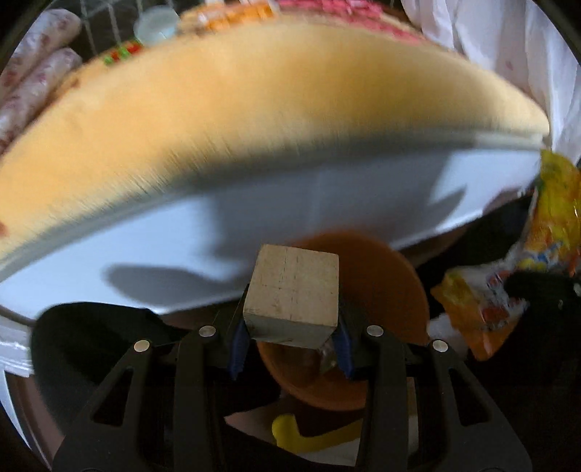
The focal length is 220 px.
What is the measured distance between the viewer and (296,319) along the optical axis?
0.075 meters

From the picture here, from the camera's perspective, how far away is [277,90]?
91 mm

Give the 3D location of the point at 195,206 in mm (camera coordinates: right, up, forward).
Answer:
(-84, 27, 183)

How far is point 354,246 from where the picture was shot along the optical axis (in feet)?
1.017

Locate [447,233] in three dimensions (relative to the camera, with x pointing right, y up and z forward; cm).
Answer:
(44.9, 1.0, 53.3)

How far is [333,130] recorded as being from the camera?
11.0cm

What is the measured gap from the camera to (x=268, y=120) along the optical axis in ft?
0.317

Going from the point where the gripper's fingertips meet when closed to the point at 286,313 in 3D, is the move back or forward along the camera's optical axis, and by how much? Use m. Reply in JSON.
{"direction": "back", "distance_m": 0.053}

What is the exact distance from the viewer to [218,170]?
0.363ft

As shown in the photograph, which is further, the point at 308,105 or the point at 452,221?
the point at 452,221

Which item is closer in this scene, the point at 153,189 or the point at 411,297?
the point at 153,189

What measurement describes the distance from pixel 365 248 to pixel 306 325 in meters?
0.249

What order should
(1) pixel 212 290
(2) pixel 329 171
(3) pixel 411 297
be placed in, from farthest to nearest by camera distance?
(1) pixel 212 290 → (3) pixel 411 297 → (2) pixel 329 171

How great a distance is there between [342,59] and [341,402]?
313 mm

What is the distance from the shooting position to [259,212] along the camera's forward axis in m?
0.225

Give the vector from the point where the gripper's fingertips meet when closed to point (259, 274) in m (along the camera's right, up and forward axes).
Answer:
(-0.013, 0.020, -0.043)

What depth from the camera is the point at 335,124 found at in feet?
0.354

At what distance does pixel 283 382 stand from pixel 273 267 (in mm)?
190

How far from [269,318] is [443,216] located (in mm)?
505

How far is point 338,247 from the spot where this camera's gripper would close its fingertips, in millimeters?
202

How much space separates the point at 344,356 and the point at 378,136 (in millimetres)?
122

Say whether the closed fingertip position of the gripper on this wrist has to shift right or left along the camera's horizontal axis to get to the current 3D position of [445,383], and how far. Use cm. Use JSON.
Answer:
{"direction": "right", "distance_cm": 4.5}

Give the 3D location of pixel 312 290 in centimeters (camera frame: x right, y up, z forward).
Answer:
(0.8, -2.0, 8.4)

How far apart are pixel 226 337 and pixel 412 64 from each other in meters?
0.190

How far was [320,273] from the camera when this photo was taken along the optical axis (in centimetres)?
8.9

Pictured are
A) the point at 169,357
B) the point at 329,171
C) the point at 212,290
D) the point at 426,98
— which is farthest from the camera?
the point at 212,290

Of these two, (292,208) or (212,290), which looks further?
(212,290)
